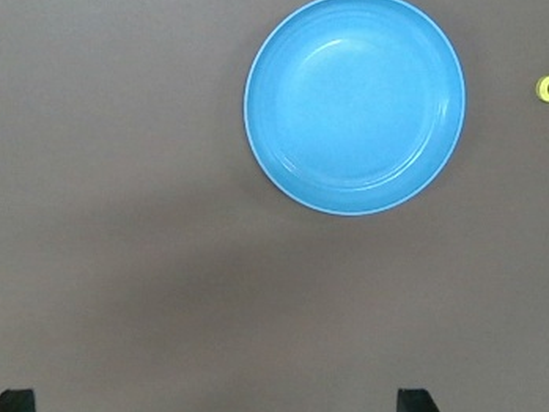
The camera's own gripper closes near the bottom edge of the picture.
As seen by the hand camera, should the hand move up or down to line up on the blue plate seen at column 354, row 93? Return JSON. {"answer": "up"}
How much lateral travel brings the tool tip in line with the blue plate? Report lengths in centimeters. Return JSON. Positive means right. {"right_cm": 9.9}
Please estimate how far the blue plate lies ahead of the gripper tips along its pointing axis. Report lengths in centimeters. Return JSON. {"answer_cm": 40.0}
